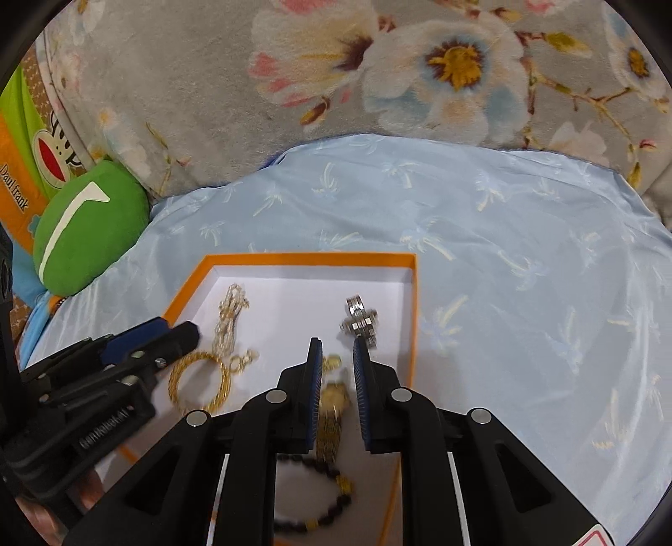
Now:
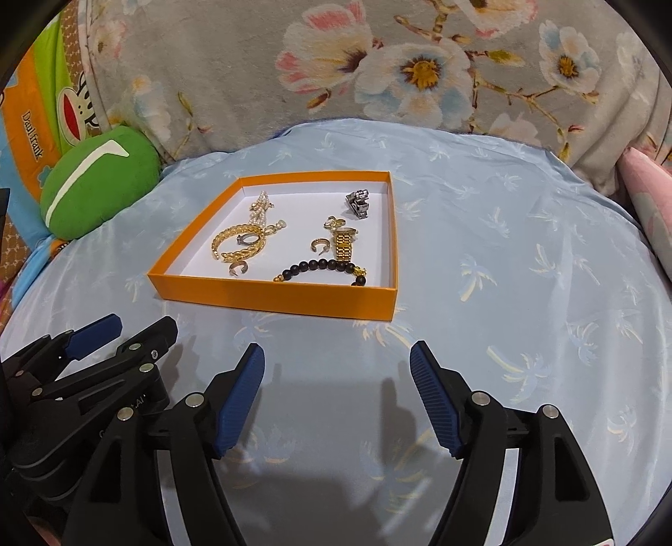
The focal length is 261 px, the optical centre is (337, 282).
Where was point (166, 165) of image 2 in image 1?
[155, 201]
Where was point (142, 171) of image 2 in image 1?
[125, 218]
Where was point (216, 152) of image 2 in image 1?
[202, 188]
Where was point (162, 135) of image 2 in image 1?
[142, 171]
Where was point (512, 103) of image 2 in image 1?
[578, 109]
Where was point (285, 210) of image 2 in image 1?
[262, 319]
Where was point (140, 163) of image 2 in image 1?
[121, 208]
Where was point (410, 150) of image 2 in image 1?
[447, 190]
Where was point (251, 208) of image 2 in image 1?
[219, 312]
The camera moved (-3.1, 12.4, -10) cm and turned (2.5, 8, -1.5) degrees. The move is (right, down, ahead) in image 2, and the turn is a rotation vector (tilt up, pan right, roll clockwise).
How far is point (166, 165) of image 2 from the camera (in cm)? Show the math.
Same point in image 1: (155, 201)
Lens distortion: too large to triangulate
Depth by eye: about 50.4 cm
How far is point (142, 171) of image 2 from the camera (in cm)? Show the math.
Same point in image 1: (125, 218)
Lens distortion: too large to triangulate
Depth by eye: about 42.9 cm
